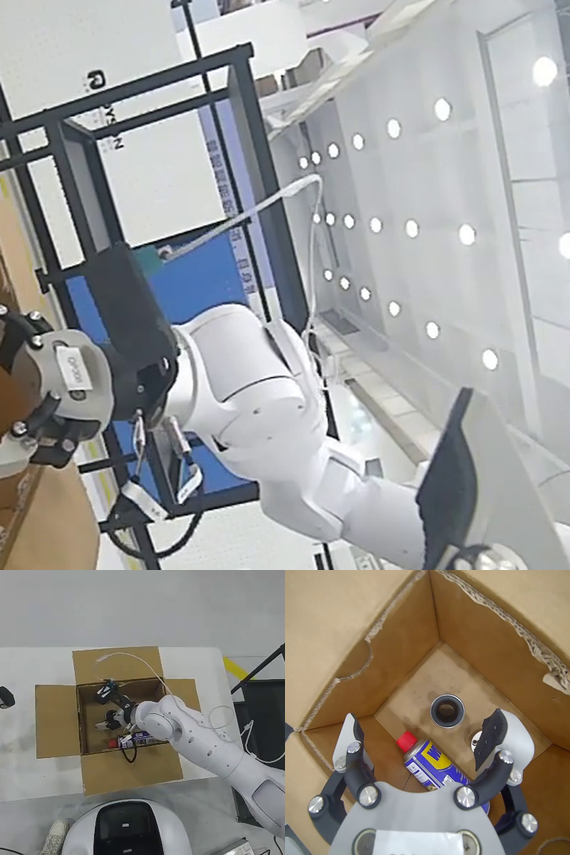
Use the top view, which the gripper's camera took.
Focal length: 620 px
Camera distance of the spot at pixel (427, 384) (meters)? Number only.
Answer: 6.64
Compute the norm of the vector from the spot at pixel (242, 563) to the spot at pixel (431, 266). Measure in meters. Number only.
Answer: 3.77
How far is the spot at pixel (242, 563) from me, looking through this camera (meters)? Number only.
Answer: 3.42
Does the spot at pixel (112, 265) lie beyond 0.15 meters of the camera? (yes/no)
Answer: yes
Do you think the spot at pixel (297, 355) or the spot at pixel (518, 201) is closer to the camera?
Answer: spot at pixel (297, 355)
Compute the depth of the spot at pixel (431, 266) in camera coordinates. Measure in meters. Number only.
Answer: 6.36
Checking: how far is the spot at pixel (450, 246) from my camera right now (meters)? Number only.
Answer: 6.08
